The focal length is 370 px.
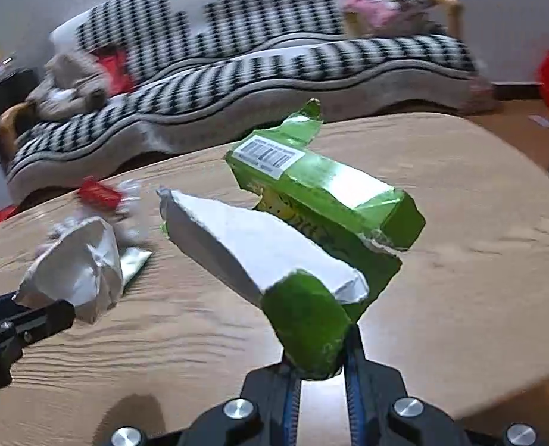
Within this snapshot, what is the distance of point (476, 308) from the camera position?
10.02 inches

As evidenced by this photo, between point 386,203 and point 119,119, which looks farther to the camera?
point 119,119

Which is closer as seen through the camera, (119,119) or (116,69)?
(119,119)

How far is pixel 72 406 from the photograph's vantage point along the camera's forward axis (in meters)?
0.262

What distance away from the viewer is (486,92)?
5.228ft

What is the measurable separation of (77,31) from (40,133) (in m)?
0.588

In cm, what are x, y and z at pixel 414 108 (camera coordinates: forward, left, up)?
(102.3, -41.9, 36.0)

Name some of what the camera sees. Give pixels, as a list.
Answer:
- torn green carton [320,236]

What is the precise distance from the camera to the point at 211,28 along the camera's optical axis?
1.378m

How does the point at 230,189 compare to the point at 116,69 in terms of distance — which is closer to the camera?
the point at 230,189

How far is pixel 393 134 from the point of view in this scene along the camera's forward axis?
0.546 meters

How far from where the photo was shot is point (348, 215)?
0.124 m

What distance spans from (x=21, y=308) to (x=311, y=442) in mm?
215

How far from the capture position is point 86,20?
1.359 metres

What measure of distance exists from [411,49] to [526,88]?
132.2cm

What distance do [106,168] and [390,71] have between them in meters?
0.923

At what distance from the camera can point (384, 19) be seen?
1054 mm

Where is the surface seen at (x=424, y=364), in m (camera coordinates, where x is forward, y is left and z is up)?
(0.230, -0.105, -0.101)
